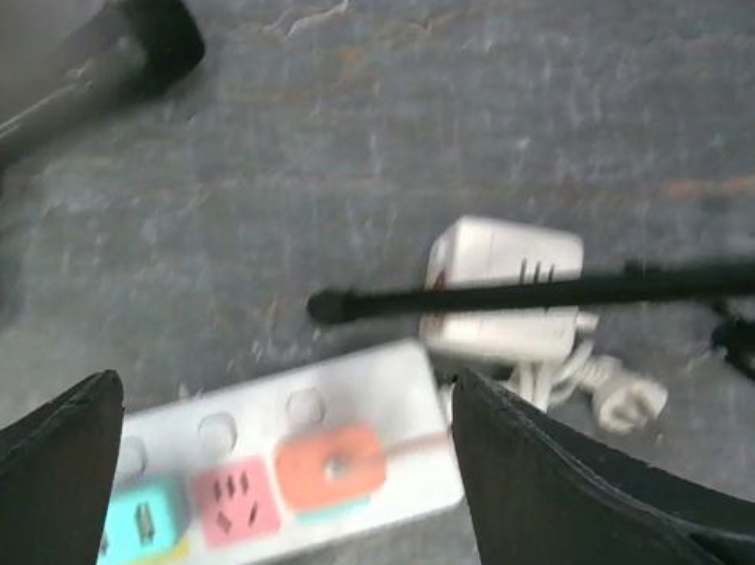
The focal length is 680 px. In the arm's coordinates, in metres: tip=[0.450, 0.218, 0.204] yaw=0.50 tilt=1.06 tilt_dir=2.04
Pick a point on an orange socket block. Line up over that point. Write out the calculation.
Orange socket block: pixel (331, 465)
Spot straight below the gripper: (269, 406)
Error right in the image ~ 0.023 m
Error up in the image ~ -0.024 m
Image right, in the arm's axes = (cos(yaw), sin(yaw)) = (cos(0.50), sin(0.50)) = (0.878, 0.479)
Image up, in the arm's axes = (-sin(yaw), cos(yaw)) = (-0.479, 0.878)
Move = error right * image right + error up * image up = 0.023 * (0.878, 0.479) + (-0.024) * (-0.479, 0.878) = (0.032, -0.010) m
New position = tip + move = (0.450, 0.218) + (0.032, -0.010) = (0.482, 0.208) m
Length of the move = sqrt(0.032**2 + (-0.010)**2) = 0.034 m
Lined up already (within 0.02 m)? 0.034 >= 0.02, so no
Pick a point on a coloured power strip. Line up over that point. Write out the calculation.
Coloured power strip: pixel (260, 470)
Spot straight below the gripper: (269, 406)
Error right in the image ~ -0.003 m
Error up in the image ~ -0.029 m
Image right, in the arm's axes = (cos(yaw), sin(yaw)) = (cos(0.50), sin(0.50)) = (0.878, 0.479)
Image up, in the arm's axes = (-sin(yaw), cos(yaw)) = (-0.479, 0.878)
Move = error right * image right + error up * image up = -0.003 * (0.878, 0.479) + (-0.029) * (-0.479, 0.878) = (0.011, -0.027) m
New position = tip + move = (0.450, 0.218) + (0.011, -0.027) = (0.461, 0.191) m
Length of the move = sqrt(0.011**2 + (-0.027)**2) = 0.029 m
Lined up already (within 0.02 m)? 0.029 >= 0.02, so no
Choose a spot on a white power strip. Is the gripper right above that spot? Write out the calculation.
White power strip: pixel (487, 251)
Spot straight below the gripper: (269, 406)
Error right in the image ~ 0.094 m
Error up in the image ~ 0.066 m
Image right, in the arm's axes = (cos(yaw), sin(yaw)) = (cos(0.50), sin(0.50)) = (0.878, 0.479)
Image up, in the arm's axes = (-sin(yaw), cos(yaw)) = (-0.479, 0.878)
Move = error right * image right + error up * image up = 0.094 * (0.878, 0.479) + 0.066 * (-0.479, 0.878) = (0.051, 0.103) m
New position = tip + move = (0.450, 0.218) + (0.051, 0.103) = (0.501, 0.321) m
Length of the move = sqrt(0.051**2 + 0.103**2) = 0.115 m
Lined up (within 0.02 m)? 0.115 >= 0.02, so no
